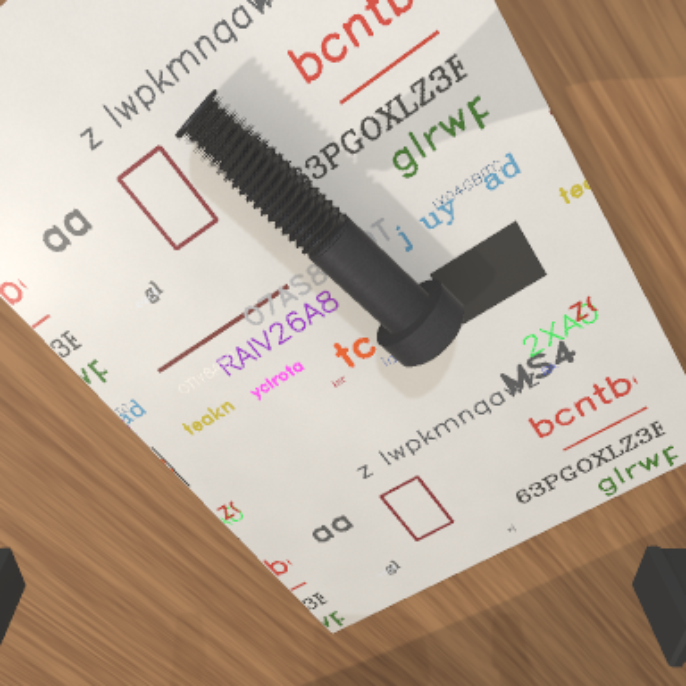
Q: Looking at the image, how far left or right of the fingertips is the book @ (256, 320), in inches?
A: left: 0.8
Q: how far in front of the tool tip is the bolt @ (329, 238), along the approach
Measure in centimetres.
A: 9.2
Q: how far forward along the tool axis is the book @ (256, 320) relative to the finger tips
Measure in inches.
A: 4.2
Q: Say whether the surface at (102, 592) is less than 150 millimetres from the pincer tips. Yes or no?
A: no
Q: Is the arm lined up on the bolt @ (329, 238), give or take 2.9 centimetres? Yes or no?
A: yes
